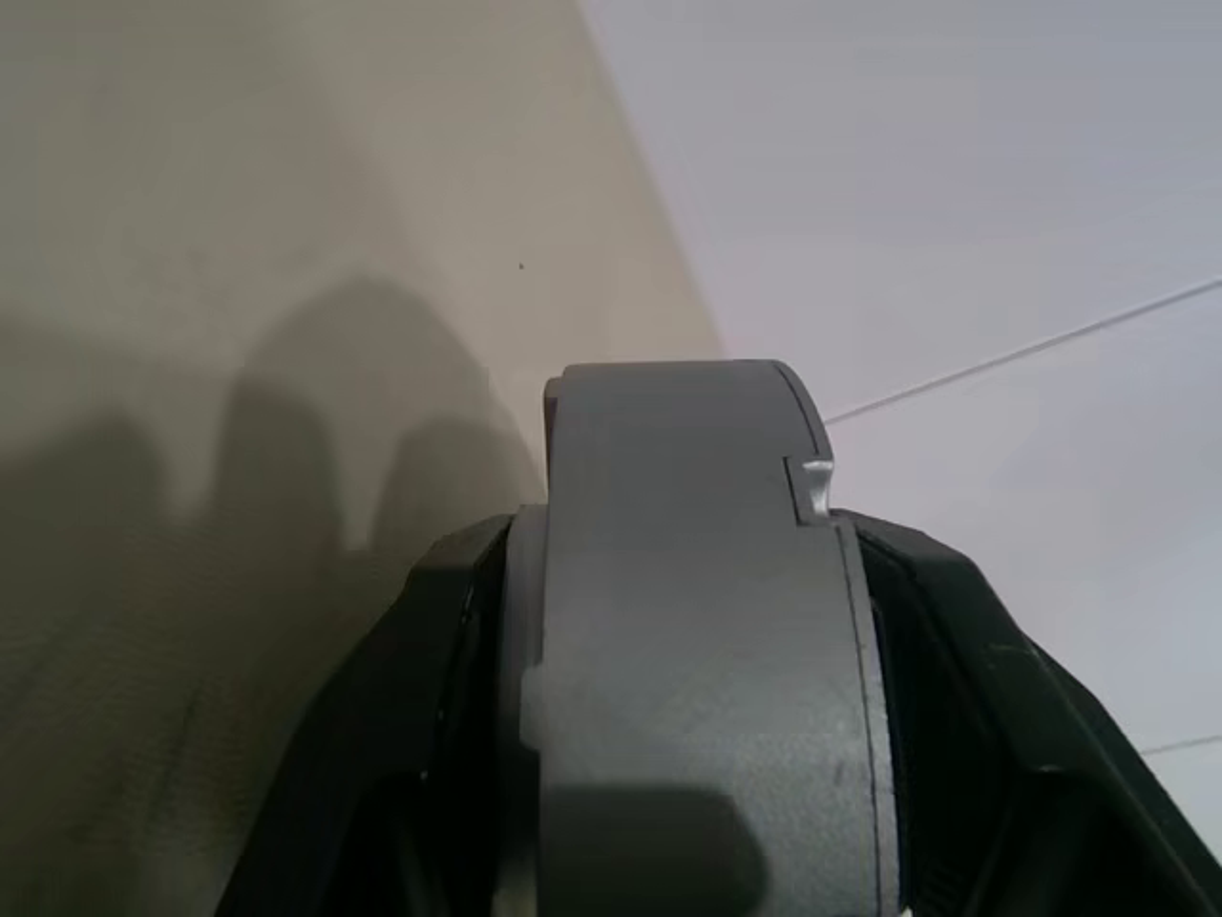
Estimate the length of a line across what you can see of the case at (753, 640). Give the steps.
True size ≈ 3.0 cm
Edge pixels: (542, 646), (874, 637)
Size in the image = √((874 - 542)² + (646 - 637)²) = 332 px
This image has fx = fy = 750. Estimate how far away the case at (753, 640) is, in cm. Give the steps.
Distance = focal length · true size / size in the image = 750 · 3.0 / 332 = 6.8 cm
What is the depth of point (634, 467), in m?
0.078
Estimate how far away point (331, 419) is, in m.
0.107
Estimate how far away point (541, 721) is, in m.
0.064
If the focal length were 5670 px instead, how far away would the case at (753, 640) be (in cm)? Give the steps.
Distance = focal length · true size / size in the image = 5670 · 3.0 / 332 = 51.2 cm
